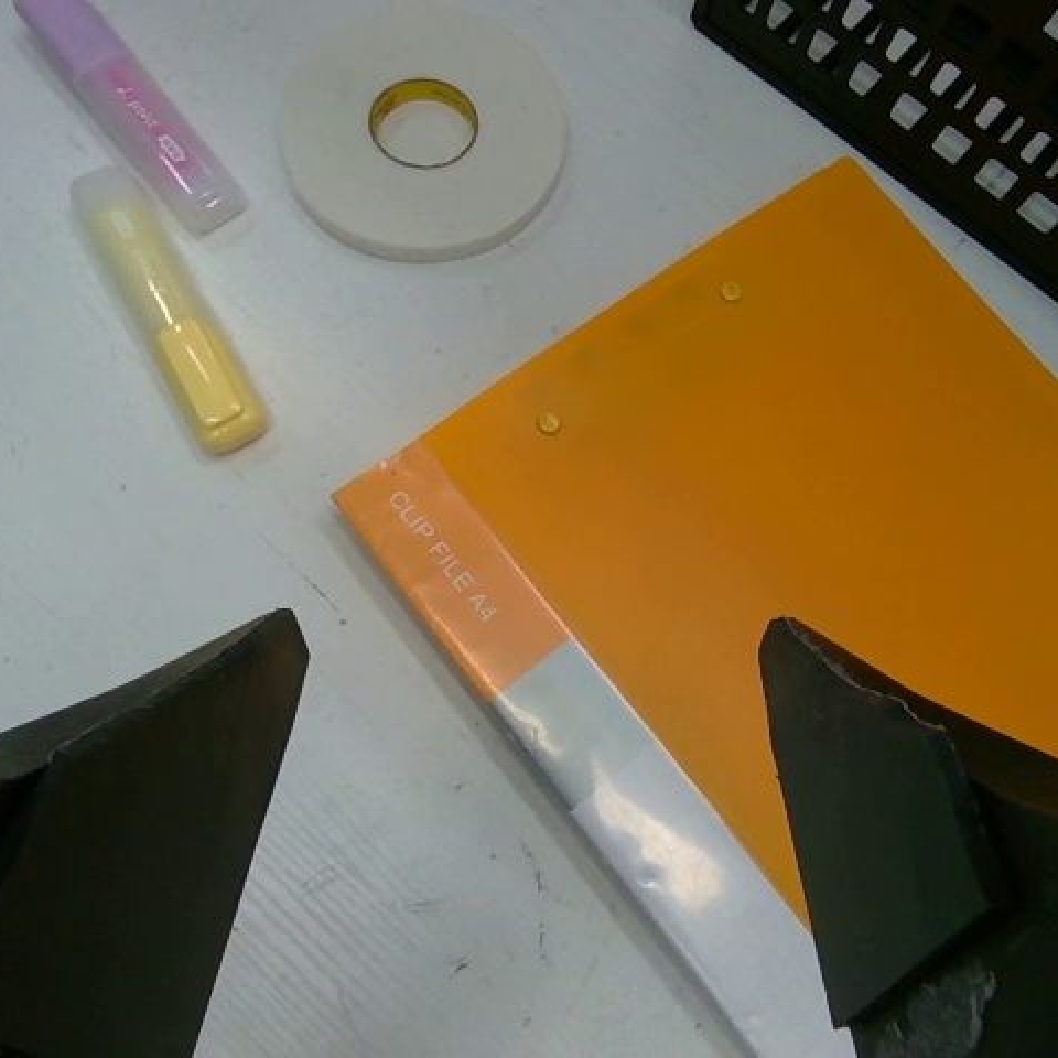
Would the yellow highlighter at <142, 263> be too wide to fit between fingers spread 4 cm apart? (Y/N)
N
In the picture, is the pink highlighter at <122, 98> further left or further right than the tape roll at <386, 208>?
left
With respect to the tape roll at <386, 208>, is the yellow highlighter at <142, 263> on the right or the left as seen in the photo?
left
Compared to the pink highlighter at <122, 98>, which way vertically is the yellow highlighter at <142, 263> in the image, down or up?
down
